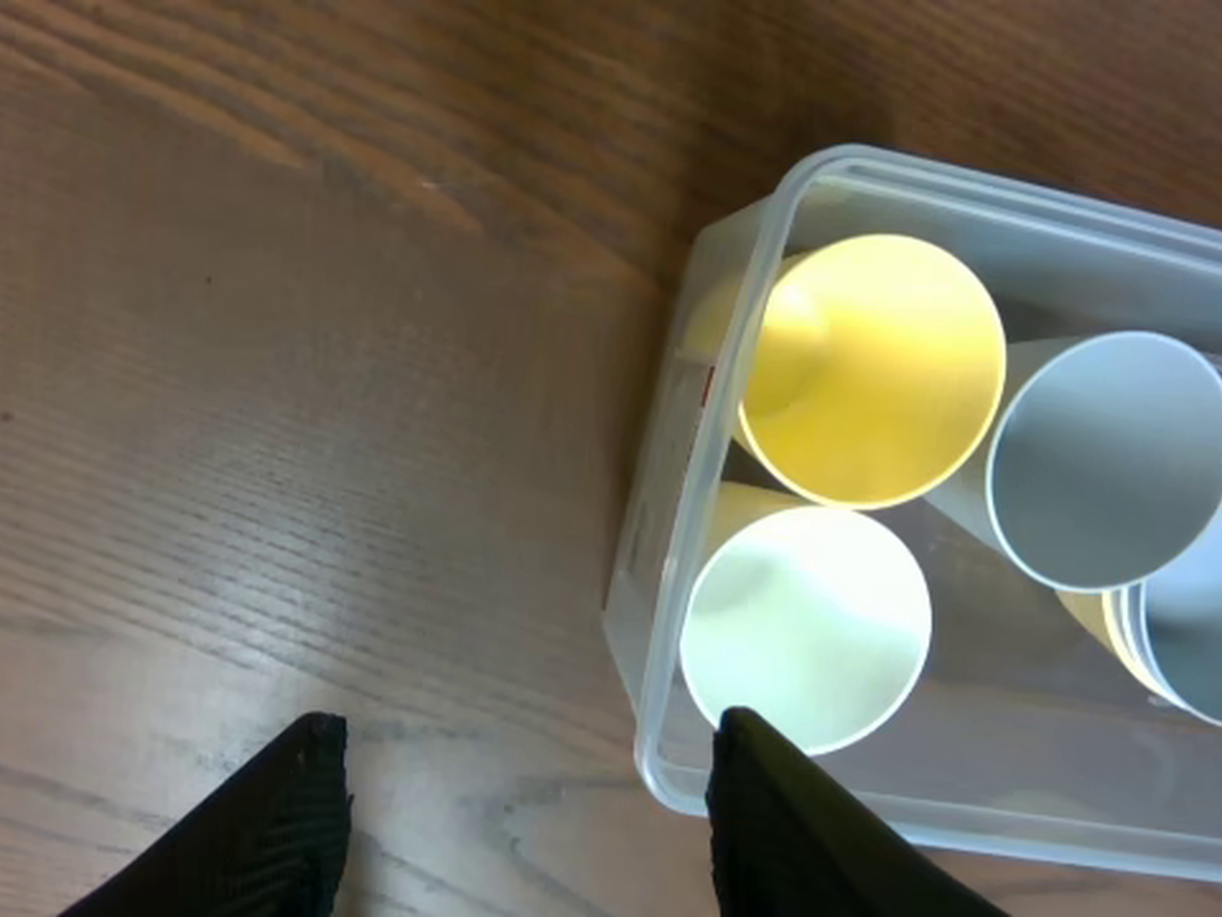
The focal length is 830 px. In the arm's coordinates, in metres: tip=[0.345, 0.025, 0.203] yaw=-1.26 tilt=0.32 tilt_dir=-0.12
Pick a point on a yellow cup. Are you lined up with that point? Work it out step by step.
Yellow cup: pixel (879, 365)
Where the gripper would land: (431, 454)
Error right in the image ≈ 0.146 m
Error up in the image ≈ 0.035 m
Image right, in the arm's axes = (cos(yaw), sin(yaw)) = (cos(-1.26), sin(-1.26)) = (0.306, -0.952)
Image up, in the arm's axes = (-sin(yaw), cos(yaw)) = (0.952, 0.306)
Move = error right × image right + error up × image up = 0.146 × (0.306, -0.952) + 0.035 × (0.952, 0.306) = (0.078, -0.128) m
New position = tip + move = (0.345, 0.025) + (0.078, -0.128) = (0.423, -0.103) m
Distance to move = √(0.078² + (-0.128)²) = 0.150 m
Lined up (within 0.02 m)? 0.150 ≥ 0.02, so no
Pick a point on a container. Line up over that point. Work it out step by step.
Container: pixel (1032, 762)
Where the gripper would land: (431, 454)
Error right in the image ≈ 0.262 m
Error up in the image ≈ -0.141 m
Image right, in the arm's axes = (cos(yaw), sin(yaw)) = (cos(-1.26), sin(-1.26)) = (0.306, -0.952)
Image up, in the arm's axes = (-sin(yaw), cos(yaw)) = (0.952, 0.306)
Move = error right × image right + error up × image up = 0.262 × (0.306, -0.952) + (-0.141) × (0.952, 0.306) = (-0.054, -0.293) m
New position = tip + move = (0.345, 0.025) + (-0.054, -0.293) = (0.291, -0.268) m
Distance to move = √((-0.054)² + (-0.293)²) = 0.298 m
Lined up to begin with (within 0.02 m)? 0.298 ≥ 0.02, so no
